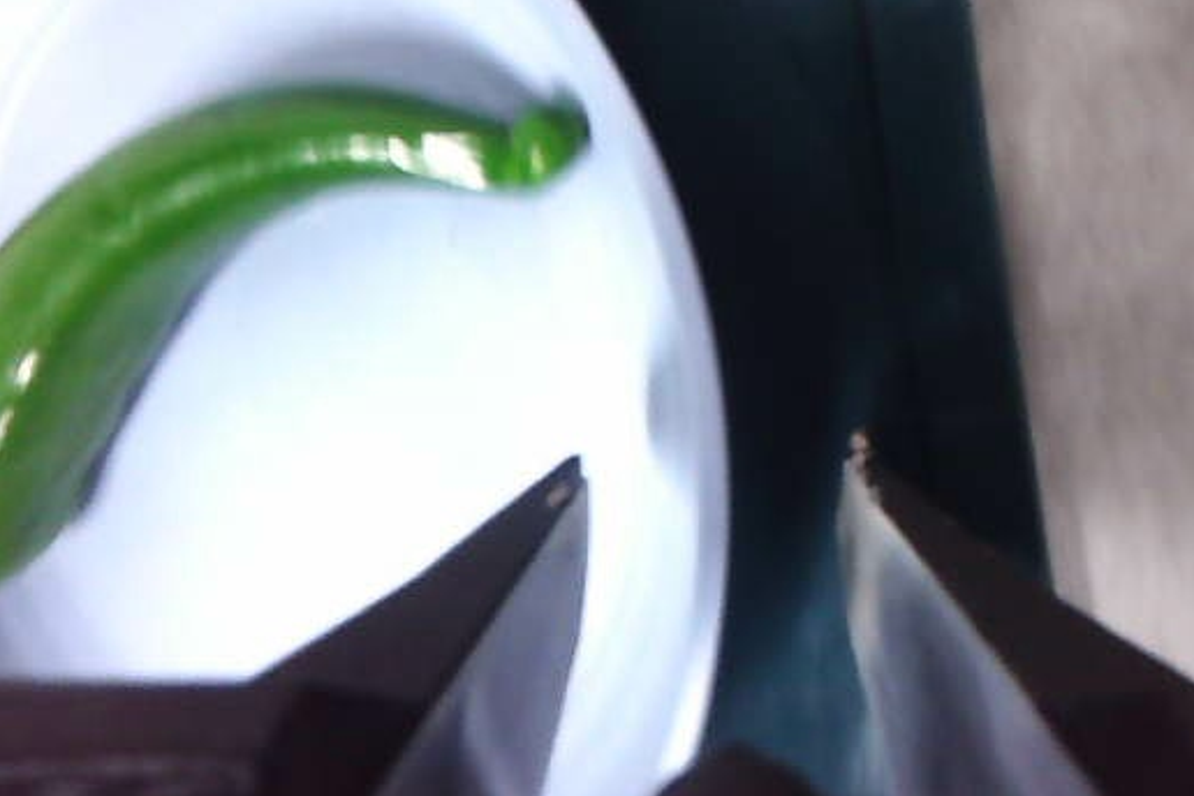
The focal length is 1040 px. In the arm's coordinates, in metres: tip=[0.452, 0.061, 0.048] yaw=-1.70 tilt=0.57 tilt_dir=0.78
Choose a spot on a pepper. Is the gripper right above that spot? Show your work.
Pepper: at (179, 251)
Spot straight below the gripper: (738, 524)
Offset right in the image ≈ -0.093 m
Offset up in the image ≈ 0.032 m
Image right, in the arm's axes = (cos(yaw), sin(yaw)) = (cos(-1.70), sin(-1.70)) = (-0.129, -0.992)
Image up, in the arm's axes = (-sin(yaw), cos(yaw)) = (0.992, -0.129)
Move = offset right × image right + offset up × image up = -0.093 × (-0.129, -0.992) + 0.032 × (0.992, -0.129) = (0.044, 0.088) m
Target = tip + move = (0.452, 0.061) + (0.044, 0.088) = (0.496, 0.149) m
Distance to move = √(0.044² + 0.088²) = 0.098 m
Lined up (within 0.02 m)? 0.098 ≥ 0.02, so no
